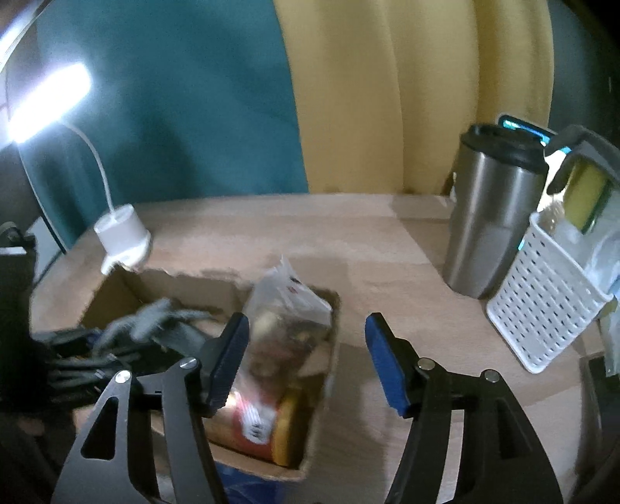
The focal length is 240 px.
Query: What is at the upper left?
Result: It is a lit white desk lamp with a thin bent neck.
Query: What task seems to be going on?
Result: A robot seems to be handling items in an open cardboard box.
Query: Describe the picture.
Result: Black gripper fingers with blue pads face a wooden table holding a box of items, a lamp, a metal tumbler and a white basket, with teal and yellow curtains behind.
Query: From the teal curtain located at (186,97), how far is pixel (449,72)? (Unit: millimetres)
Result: 418
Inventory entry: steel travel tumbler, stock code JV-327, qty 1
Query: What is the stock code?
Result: The stock code is JV-327.
